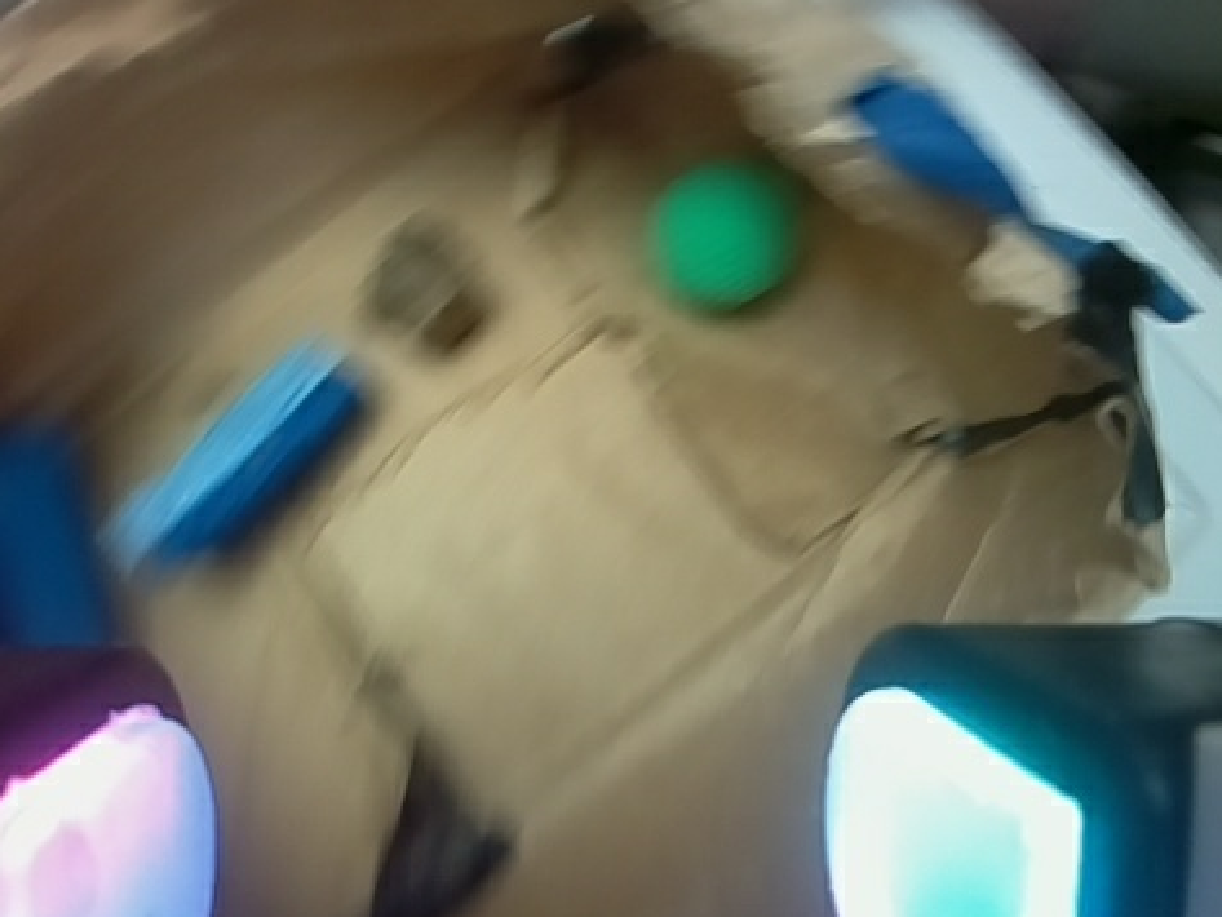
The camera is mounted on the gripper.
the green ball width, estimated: 1.6 inches
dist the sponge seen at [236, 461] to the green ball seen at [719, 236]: 5.4 inches
